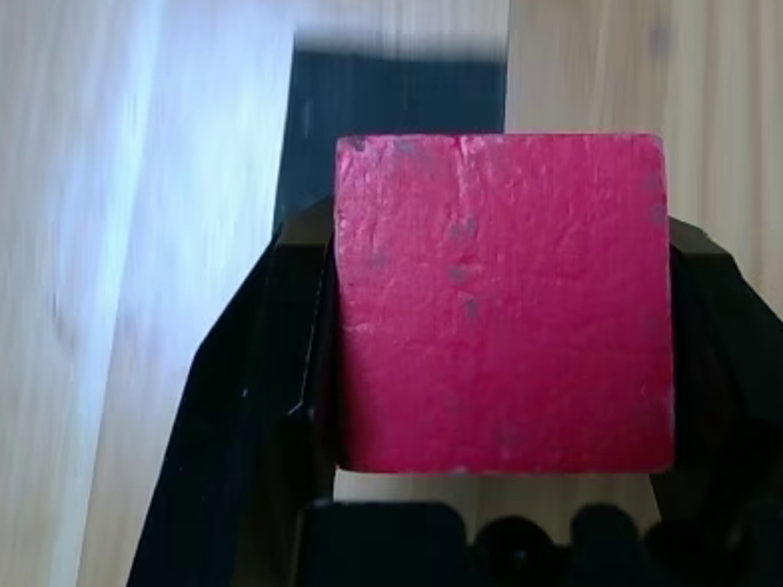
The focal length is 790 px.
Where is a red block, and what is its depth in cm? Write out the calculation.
Location: (502, 260)
Edges: (504, 136), (504, 472)
Apparent size = 472 - 136 = 336 px
Physical size ~ 4.1 cm
Depth = focal length * physical size / apparent size = 790 * 4.1 / 336 = 9.6 cm
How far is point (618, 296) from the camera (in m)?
0.097
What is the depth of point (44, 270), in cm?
17.5
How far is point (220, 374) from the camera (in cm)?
8.5
